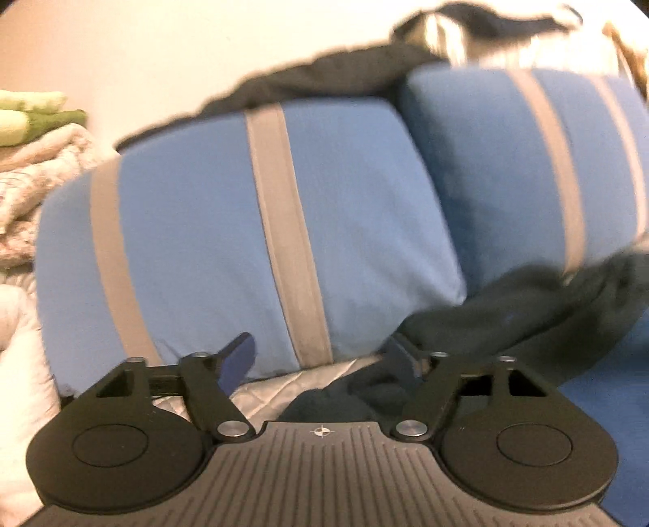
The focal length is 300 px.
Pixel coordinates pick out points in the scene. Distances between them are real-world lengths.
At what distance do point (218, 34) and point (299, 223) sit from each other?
22.42 inches

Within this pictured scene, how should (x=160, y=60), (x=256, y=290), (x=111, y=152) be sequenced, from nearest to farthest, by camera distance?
(x=256, y=290) → (x=160, y=60) → (x=111, y=152)

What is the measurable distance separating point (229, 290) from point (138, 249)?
0.124m

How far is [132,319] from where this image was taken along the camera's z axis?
0.302 metres

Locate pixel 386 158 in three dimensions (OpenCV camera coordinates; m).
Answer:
(0.076, -0.136, 0.342)

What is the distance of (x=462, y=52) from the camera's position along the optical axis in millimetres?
387

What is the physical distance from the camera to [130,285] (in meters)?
0.301

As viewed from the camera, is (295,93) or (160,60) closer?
(295,93)

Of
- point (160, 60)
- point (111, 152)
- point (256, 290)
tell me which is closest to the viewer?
point (256, 290)

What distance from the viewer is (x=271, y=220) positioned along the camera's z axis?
0.318 metres

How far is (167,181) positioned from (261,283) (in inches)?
6.58

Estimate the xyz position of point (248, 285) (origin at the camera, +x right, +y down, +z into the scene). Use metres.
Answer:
(-0.081, 0.016, 0.318)

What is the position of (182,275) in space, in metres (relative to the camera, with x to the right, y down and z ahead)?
(-0.157, 0.005, 0.309)

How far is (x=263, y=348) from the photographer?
0.334 meters

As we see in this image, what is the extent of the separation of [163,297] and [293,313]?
151 millimetres

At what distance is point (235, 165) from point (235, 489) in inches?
12.96

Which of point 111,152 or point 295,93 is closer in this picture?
point 295,93

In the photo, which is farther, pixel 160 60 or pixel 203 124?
pixel 160 60

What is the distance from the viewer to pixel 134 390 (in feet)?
0.226

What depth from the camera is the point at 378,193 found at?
33.2 cm

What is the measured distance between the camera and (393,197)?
0.334 m

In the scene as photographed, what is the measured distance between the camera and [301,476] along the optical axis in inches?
1.86

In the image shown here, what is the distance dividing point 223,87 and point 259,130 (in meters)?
0.370
